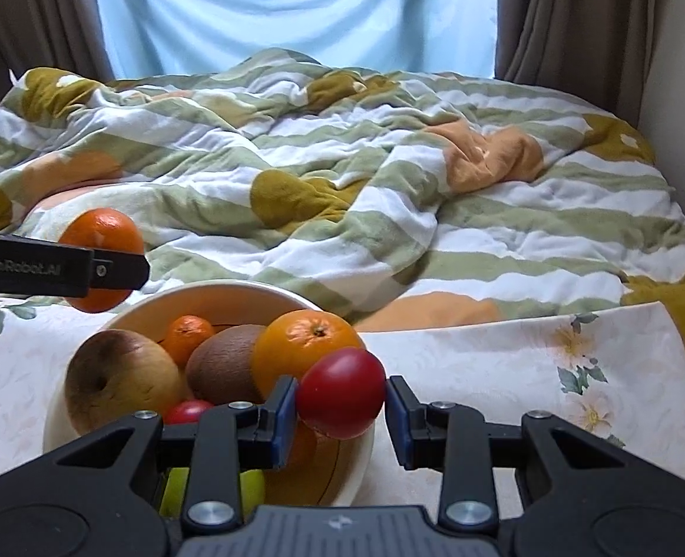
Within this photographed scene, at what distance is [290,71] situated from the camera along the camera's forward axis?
1010 mm

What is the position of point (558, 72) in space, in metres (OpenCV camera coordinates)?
(0.611, -0.583, 1.038)

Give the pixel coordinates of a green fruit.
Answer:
[253, 488]

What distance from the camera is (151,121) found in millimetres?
777

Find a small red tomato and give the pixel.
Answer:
[188, 412]

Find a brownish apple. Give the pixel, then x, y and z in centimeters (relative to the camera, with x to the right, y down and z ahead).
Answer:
(121, 385), at (-11.1, 5.4, 19.6)

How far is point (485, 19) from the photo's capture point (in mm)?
1126

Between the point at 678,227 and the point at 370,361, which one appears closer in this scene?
the point at 370,361

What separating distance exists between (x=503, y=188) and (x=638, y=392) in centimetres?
52.2

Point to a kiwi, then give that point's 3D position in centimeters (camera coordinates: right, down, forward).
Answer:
(224, 362), at (-6.3, 4.5, 22.6)

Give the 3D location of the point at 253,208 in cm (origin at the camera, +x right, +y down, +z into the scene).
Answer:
(-13.3, -10.4, 64.4)

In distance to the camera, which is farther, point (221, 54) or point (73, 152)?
point (221, 54)

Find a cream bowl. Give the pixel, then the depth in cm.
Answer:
(215, 297), 28.2 cm

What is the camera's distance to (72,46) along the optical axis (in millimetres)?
1090

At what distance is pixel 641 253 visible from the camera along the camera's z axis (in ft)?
1.855

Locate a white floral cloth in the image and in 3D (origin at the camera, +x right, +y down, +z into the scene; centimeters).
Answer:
[539, 391], at (12.3, 7.0, 24.9)

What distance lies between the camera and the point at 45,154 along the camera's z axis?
0.809 meters

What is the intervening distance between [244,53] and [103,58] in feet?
1.586

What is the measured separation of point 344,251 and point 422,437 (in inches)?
16.62

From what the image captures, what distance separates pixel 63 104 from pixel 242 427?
1.042 metres

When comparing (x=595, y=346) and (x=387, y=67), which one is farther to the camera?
(x=387, y=67)

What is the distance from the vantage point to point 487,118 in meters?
0.864

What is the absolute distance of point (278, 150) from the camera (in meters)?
0.824
